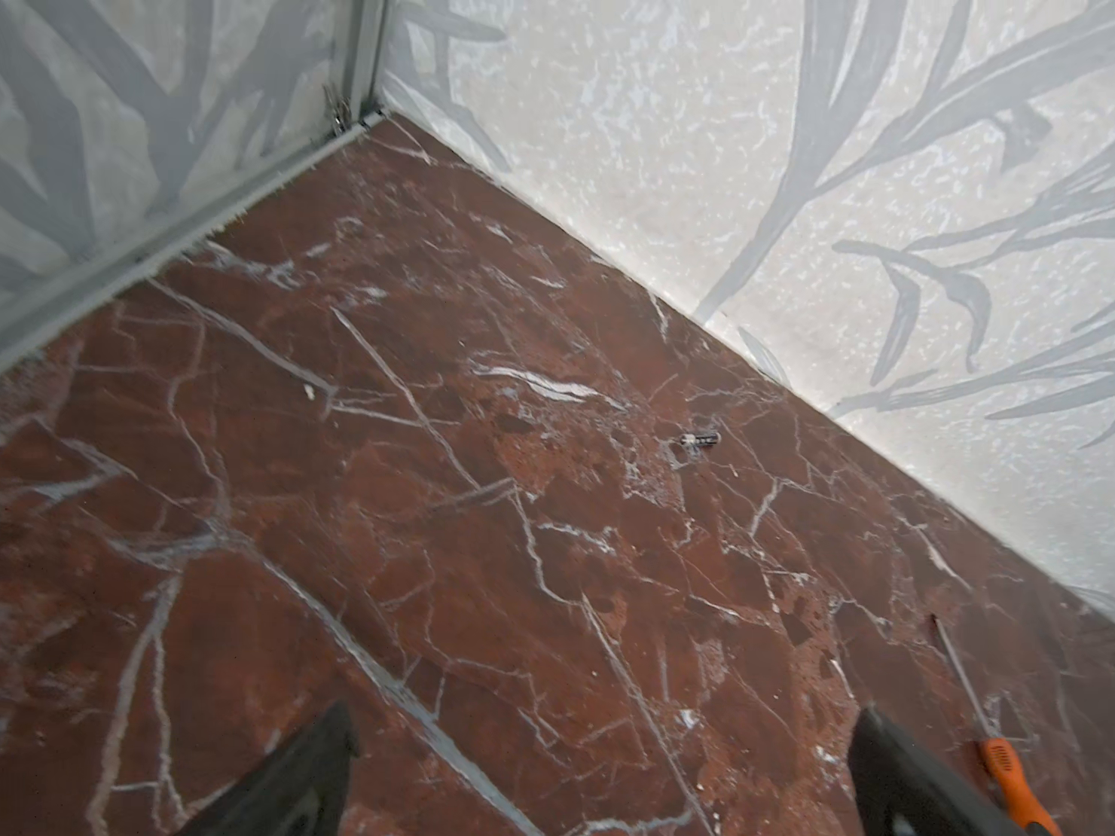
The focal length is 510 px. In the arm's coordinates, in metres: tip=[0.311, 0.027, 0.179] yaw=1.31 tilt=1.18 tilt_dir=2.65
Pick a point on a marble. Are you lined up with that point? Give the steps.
Marble: at (338, 475)
Where the gripper would land, going straight down: (393, 817)
Gap right in the image: about -0.060 m
Gap up in the image: about 0.139 m
Image right, in the arm's axes = (cos(yaw), sin(yaw)) = (cos(1.31), sin(1.31)) = (0.258, 0.966)
Image up, in the arm's axes = (-sin(yaw), cos(yaw)) = (-0.966, 0.258)
Move = gap right * image right + gap up * image up = -0.060 * (0.258, 0.966) + 0.139 * (-0.966, 0.258) = (-0.150, -0.022) m
Goal = tip + move = (0.311, 0.027) + (-0.150, -0.022) = (0.161, 0.005) m
Length of the move = sqrt((-0.150)^2 + (-0.022)^2) = 0.152 m
Lined up (within 0.02 m)? 0.152 >= 0.02, so no
